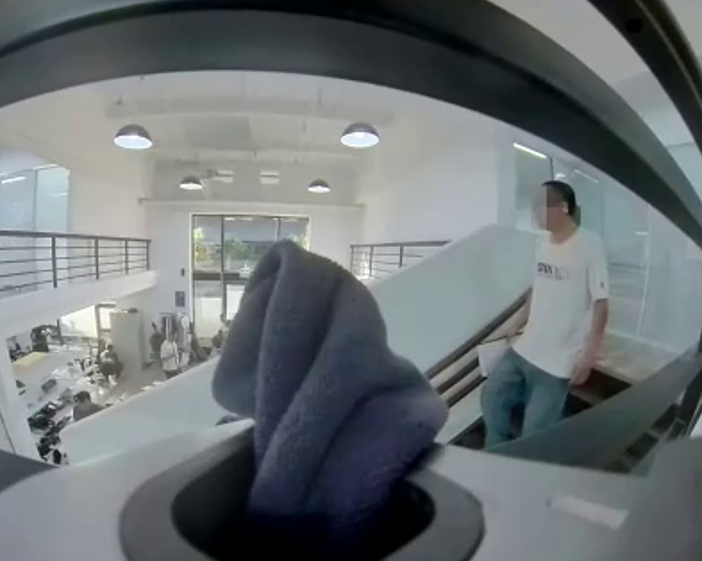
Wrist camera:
Query: Measure how far the spot at x=502, y=158 and the spot at x=292, y=229 are from each other. Answer in m. Leave out the unit.
Result: 4.60
Query: Need the farther of the spot at x=484, y=202 and the spot at x=334, y=217 from the camera.
Result: spot at x=334, y=217
Query: Is it the spot at x=486, y=236 or the spot at x=292, y=229 that's closer to the camera?
Result: spot at x=486, y=236
Query: Can you tell how far the spot at x=317, y=242 is from the camera (m)? Leave out the unit.
Result: 6.39
Query: Distance between the spot at x=502, y=192 and the spot at x=484, y=202 please
Answer in m. Leave out the unit.
Result: 0.21
Query: From this vantage point, how far off is the spot at x=502, y=158 (m)? Leave out the unit.
Result: 2.63
